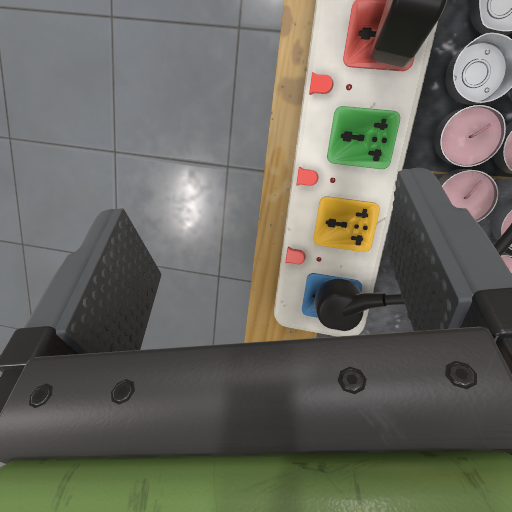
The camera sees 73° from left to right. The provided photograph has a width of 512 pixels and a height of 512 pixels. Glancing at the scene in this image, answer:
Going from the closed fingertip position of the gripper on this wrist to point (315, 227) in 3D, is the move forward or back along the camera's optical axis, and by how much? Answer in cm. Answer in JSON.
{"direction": "forward", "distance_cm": 11.3}

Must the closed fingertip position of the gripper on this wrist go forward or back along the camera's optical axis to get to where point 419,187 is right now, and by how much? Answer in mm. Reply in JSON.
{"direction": "back", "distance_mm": 29}

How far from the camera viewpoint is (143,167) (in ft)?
3.455

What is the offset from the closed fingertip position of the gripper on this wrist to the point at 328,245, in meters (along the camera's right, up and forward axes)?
(0.050, -0.002, 0.116)

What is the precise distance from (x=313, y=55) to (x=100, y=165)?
1.017 meters

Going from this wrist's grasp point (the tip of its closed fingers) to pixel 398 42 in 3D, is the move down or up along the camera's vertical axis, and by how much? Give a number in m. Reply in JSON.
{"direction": "up", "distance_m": 0.100}

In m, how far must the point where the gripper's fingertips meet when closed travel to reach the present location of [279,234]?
0.152

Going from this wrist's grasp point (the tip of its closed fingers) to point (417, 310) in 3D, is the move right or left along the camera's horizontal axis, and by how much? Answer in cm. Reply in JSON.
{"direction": "right", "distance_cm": 4.6}

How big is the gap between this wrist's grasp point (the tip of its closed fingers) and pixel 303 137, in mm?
124

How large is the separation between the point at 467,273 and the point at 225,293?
1.087 metres

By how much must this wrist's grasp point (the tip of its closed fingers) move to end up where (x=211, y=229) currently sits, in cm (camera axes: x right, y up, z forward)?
(-14.3, 7.4, 95.3)

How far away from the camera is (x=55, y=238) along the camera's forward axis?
1.177 m

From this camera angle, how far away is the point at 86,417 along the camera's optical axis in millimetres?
64

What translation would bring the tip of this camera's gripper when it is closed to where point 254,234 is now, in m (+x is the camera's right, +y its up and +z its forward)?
(-0.007, 0.057, 0.937)

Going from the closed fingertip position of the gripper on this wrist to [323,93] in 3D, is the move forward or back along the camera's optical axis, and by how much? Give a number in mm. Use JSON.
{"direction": "forward", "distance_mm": 85}

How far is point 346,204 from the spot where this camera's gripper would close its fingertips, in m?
0.123

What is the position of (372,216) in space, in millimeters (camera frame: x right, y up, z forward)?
(80, 27, 235)

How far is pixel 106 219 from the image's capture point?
4.71 inches

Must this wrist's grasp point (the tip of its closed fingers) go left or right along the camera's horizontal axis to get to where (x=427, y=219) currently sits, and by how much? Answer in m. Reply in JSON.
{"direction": "right", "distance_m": 0.044}

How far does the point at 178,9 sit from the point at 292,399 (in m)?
1.103
